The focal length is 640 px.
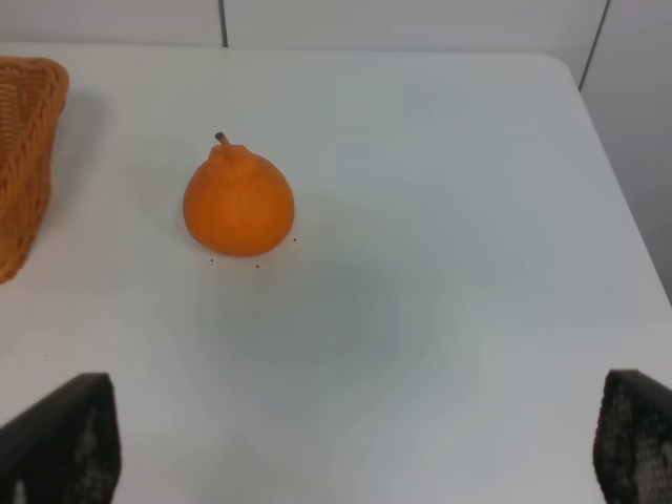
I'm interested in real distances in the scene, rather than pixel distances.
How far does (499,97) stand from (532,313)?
258 mm

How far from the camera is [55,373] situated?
1.355 feet

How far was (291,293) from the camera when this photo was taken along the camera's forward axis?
1.530 ft

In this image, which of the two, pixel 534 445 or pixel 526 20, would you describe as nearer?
pixel 534 445

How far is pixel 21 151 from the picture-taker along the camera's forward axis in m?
0.419

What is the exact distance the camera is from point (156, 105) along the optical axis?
603 millimetres

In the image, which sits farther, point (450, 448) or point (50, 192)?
point (50, 192)

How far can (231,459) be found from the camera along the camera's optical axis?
381mm

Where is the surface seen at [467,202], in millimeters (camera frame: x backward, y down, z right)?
(-527, -42, 107)

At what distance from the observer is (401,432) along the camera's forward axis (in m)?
0.393

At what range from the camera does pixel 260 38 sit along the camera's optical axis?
2.198ft

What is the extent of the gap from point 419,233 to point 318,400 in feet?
0.541

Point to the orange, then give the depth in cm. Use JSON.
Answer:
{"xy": [238, 204], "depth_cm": 43.4}

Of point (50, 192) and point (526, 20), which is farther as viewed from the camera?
point (526, 20)

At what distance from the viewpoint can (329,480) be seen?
367 mm

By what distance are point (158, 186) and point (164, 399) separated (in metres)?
0.202

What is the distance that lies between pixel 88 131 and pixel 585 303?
0.439 meters

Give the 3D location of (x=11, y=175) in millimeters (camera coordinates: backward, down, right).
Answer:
(-404, -48, -205)
